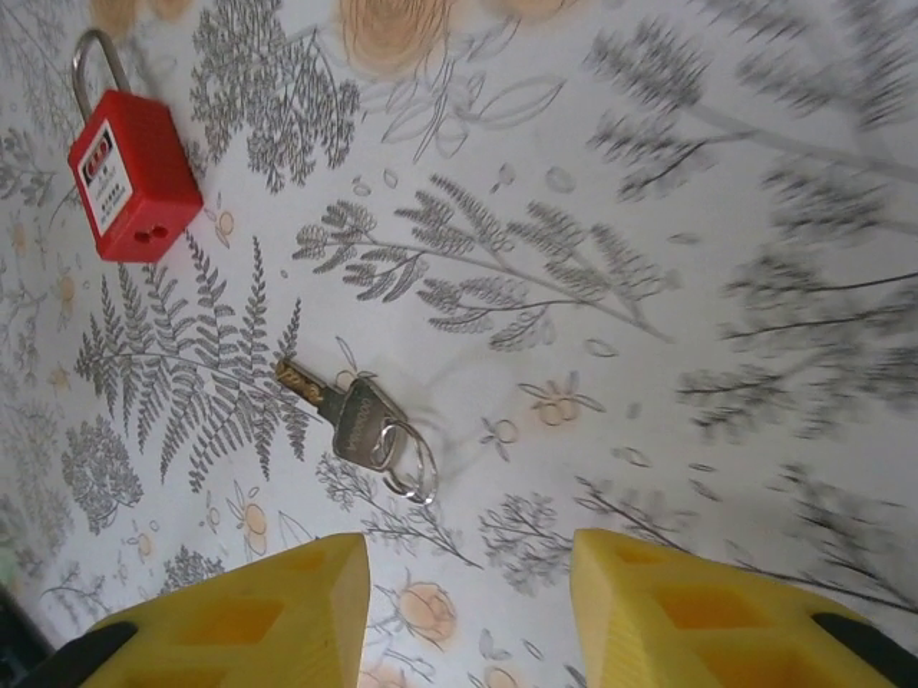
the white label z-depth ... 0.189 m
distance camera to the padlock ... 0.179 m
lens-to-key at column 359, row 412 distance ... 0.154 m
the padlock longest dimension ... 0.089 m
